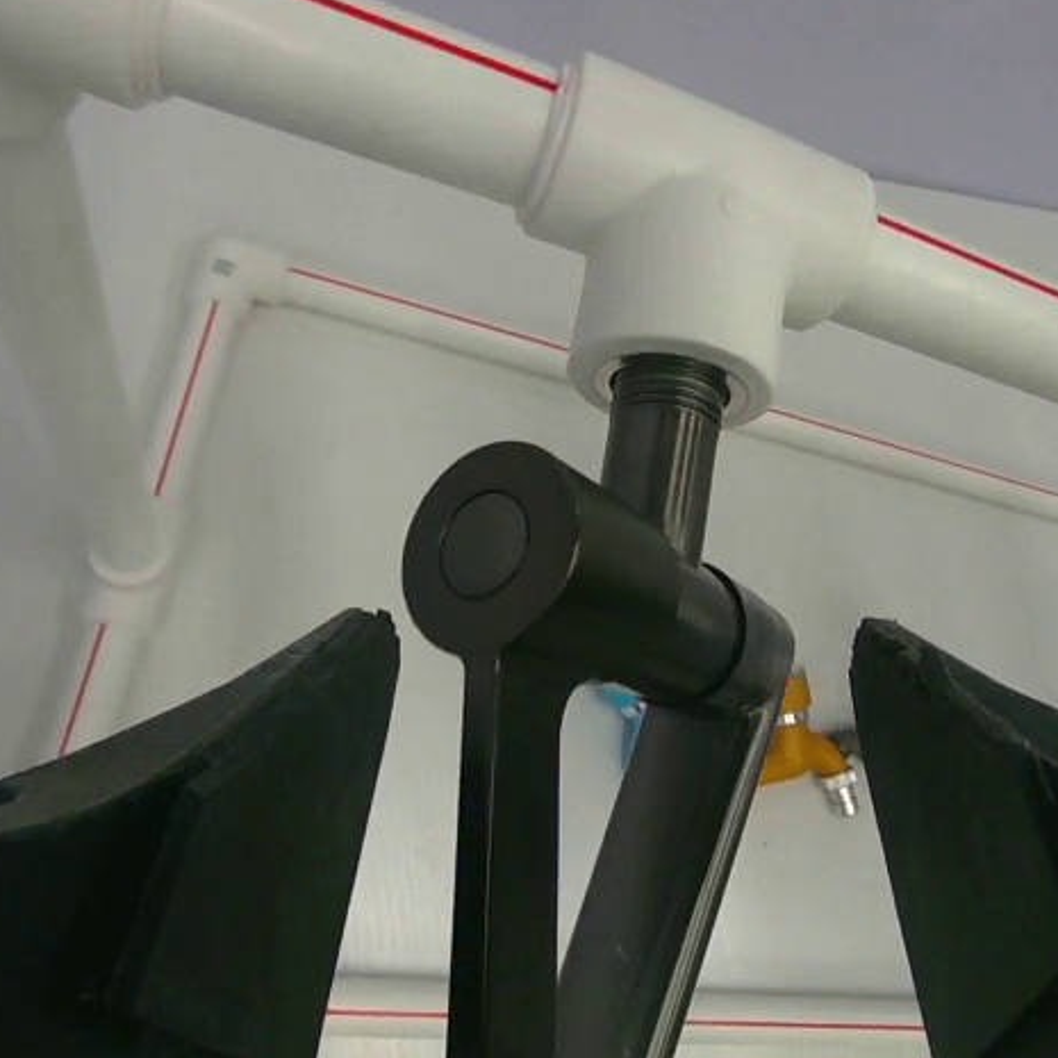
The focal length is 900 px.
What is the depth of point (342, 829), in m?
0.121
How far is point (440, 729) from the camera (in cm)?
49.2
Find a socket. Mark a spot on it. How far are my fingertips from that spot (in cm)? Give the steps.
Where the fingertips would meet: at (621, 628), depth ≈ 14.9 cm
Socket: at (674, 310), depth ≈ 14.9 cm
Ahead = object depth − fingertip depth = 14.9 − 14.9 = 0.0 cm
Right of the fingertips ≈ 0.9 cm
Down from the fingertips ≈ -5.3 cm
Straight-line distance = √(ahead² + right² + down²) = √(0.0² + 0.9² + (-5.3)²) = 5.4 cm
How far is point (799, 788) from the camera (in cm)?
56.7
